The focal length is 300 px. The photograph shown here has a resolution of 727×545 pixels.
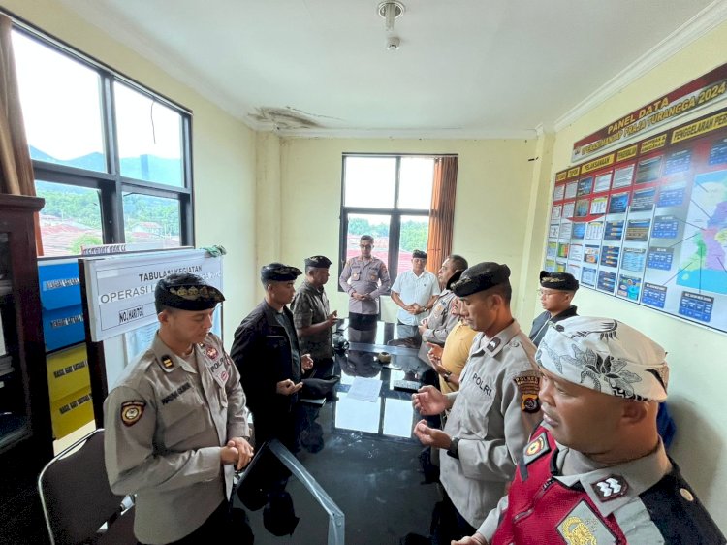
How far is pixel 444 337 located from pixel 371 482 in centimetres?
124

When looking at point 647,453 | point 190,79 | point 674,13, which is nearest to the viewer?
point 647,453

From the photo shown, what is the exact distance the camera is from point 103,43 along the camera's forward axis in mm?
2094

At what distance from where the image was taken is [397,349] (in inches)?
95.1

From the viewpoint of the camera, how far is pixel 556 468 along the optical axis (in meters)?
0.73

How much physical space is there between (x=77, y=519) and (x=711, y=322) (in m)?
3.14

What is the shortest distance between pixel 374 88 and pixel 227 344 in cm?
342

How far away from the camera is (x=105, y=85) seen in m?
2.17

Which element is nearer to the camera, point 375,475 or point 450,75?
point 375,475

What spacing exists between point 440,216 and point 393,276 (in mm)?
1152

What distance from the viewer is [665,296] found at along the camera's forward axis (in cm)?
197

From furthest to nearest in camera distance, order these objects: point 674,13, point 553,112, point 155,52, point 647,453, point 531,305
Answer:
1. point 531,305
2. point 553,112
3. point 155,52
4. point 674,13
5. point 647,453

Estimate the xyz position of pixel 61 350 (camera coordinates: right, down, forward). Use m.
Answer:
(-1.60, 0.41, 1.58)

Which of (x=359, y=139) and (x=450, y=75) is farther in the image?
(x=359, y=139)

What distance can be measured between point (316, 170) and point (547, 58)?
3044 mm

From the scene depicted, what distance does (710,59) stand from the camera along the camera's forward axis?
183 cm

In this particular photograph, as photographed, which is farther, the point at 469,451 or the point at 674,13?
the point at 674,13

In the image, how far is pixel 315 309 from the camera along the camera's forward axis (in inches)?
88.0

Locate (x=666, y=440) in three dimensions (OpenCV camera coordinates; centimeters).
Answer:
(187, 104, 183)

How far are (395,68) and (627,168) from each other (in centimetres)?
209

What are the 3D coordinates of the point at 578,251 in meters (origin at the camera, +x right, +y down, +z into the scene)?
(2.19, -0.21, 3.03)

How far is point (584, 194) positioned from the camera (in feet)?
9.89

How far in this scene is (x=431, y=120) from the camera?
3.77 m
